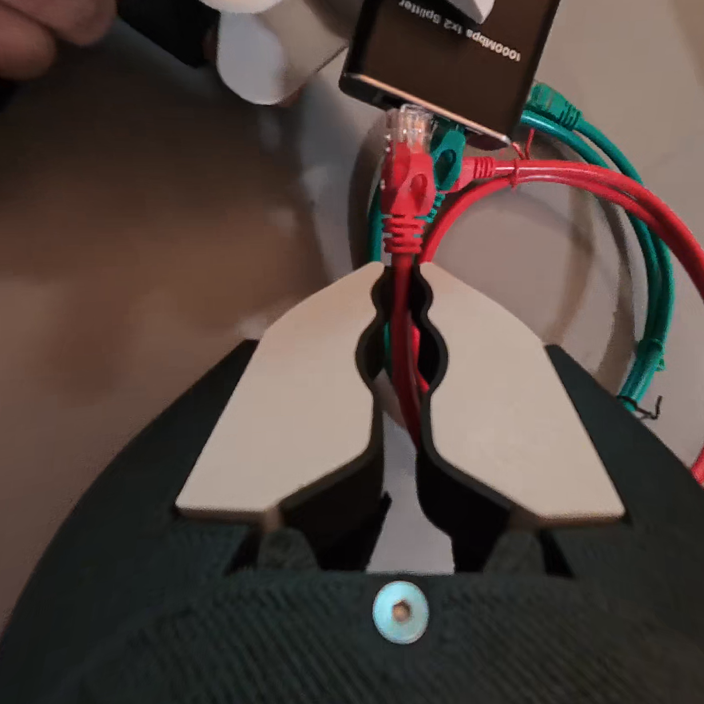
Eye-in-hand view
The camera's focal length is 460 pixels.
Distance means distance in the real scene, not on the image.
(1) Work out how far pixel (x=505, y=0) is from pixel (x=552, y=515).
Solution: 12.7 cm
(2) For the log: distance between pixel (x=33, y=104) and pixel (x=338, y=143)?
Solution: 9.4 cm
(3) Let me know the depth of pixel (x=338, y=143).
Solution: 17.1 cm
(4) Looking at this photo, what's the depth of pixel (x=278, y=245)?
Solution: 16.3 cm
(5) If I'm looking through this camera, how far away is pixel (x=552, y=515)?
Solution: 6.5 cm
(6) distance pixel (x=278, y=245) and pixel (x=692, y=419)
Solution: 24.0 cm
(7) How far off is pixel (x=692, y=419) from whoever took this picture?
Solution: 24.1 cm
